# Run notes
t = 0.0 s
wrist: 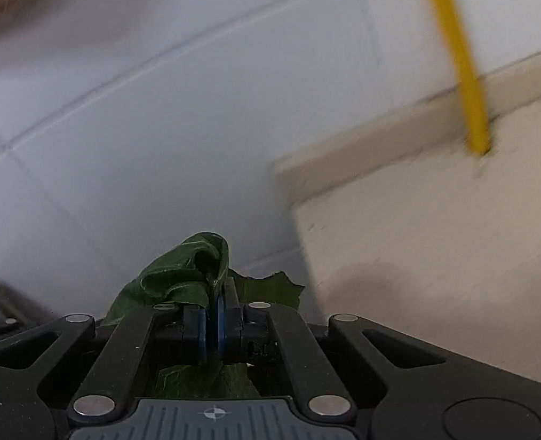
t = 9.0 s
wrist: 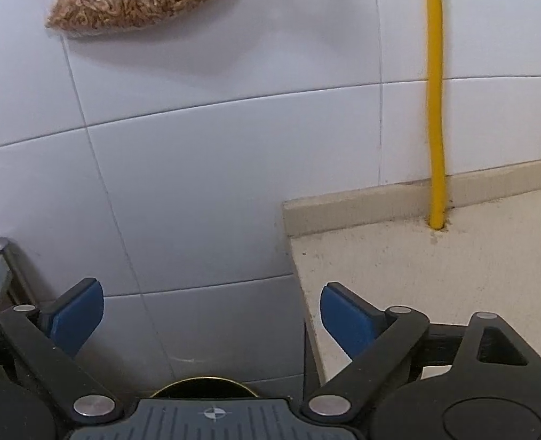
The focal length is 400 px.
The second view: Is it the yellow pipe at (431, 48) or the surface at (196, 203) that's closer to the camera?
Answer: yellow pipe at (431, 48)
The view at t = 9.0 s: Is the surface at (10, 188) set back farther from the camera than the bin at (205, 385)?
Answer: Nope
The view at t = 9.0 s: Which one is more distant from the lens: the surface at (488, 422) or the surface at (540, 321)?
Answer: surface at (540, 321)
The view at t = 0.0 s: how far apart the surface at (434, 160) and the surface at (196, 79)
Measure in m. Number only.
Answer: 0.221
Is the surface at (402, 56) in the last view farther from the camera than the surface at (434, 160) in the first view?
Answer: Yep
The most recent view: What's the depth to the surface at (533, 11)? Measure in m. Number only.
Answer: 0.404
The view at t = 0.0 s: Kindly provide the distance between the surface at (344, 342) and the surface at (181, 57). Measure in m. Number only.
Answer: 0.281
